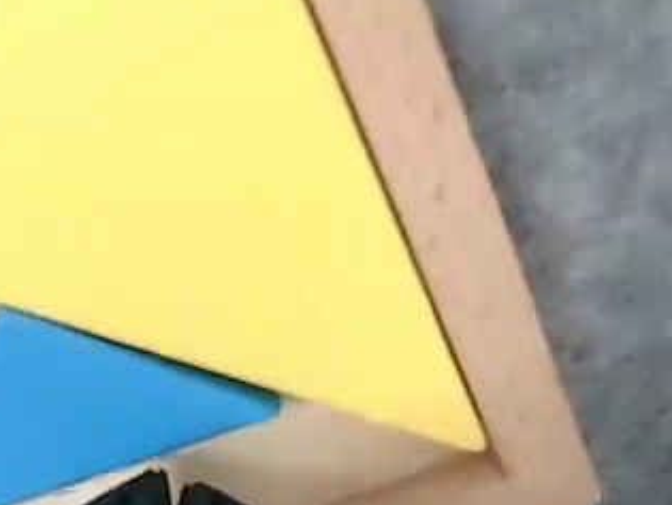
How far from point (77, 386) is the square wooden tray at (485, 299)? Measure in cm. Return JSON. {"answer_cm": 5.2}
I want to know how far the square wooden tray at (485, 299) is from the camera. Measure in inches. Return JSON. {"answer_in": 4.8}
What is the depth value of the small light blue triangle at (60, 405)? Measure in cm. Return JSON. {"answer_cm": 12.0}
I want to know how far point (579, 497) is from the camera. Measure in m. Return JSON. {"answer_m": 0.135}
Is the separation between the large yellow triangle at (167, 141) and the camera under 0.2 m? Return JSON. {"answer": true}
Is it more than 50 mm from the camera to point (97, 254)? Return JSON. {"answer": true}
